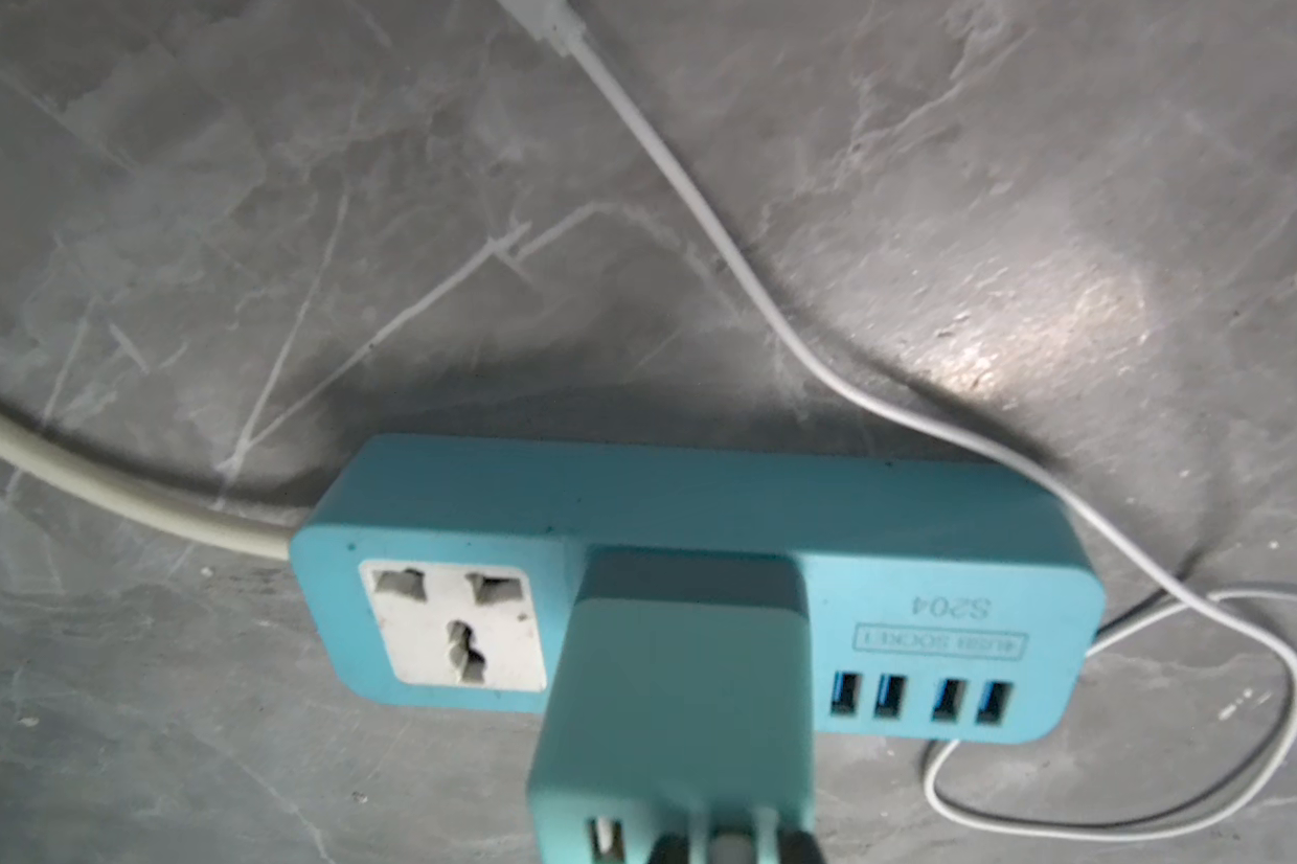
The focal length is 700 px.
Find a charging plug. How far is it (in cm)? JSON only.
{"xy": [674, 742], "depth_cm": 9.8}
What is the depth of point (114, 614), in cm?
19.5
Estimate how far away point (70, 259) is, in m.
0.14
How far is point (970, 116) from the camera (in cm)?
11.7
